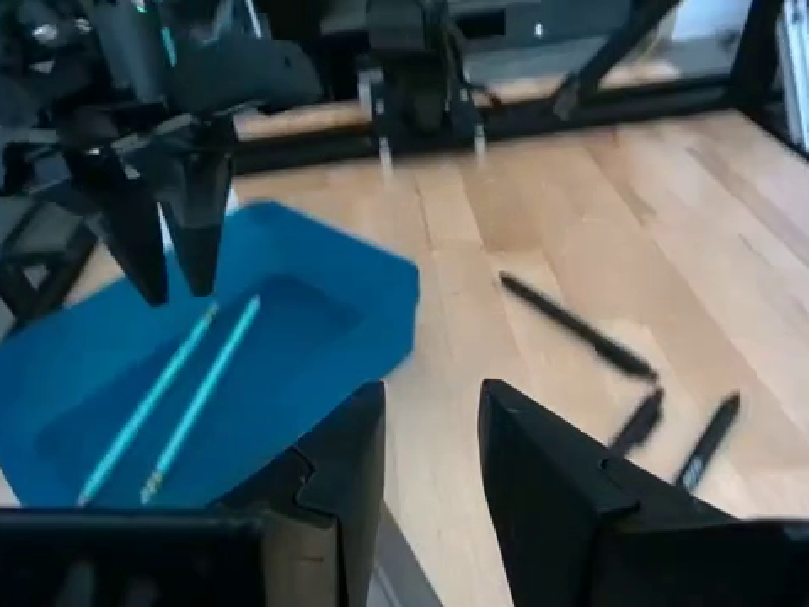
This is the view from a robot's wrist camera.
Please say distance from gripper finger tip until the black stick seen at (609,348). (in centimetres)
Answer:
From the fingertips, the distance to the black stick seen at (609,348) comes to 29.8cm.
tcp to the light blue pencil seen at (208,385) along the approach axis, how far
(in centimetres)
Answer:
The gripper's remaining advance to be level with the light blue pencil seen at (208,385) is 25.0cm.
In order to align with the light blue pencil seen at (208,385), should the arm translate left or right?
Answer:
Compared with the jaws, the light blue pencil seen at (208,385) is off to the left.
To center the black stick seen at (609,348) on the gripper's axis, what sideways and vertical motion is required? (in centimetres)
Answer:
To line the gripper up with the black stick seen at (609,348) in its own frame, it should move 14.2cm right and 9.6cm down.
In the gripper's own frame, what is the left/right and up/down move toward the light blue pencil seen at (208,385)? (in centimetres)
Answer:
Aligning the claw with the light blue pencil seen at (208,385) in gripper coordinates takes 13.7cm left and 12.9cm down.
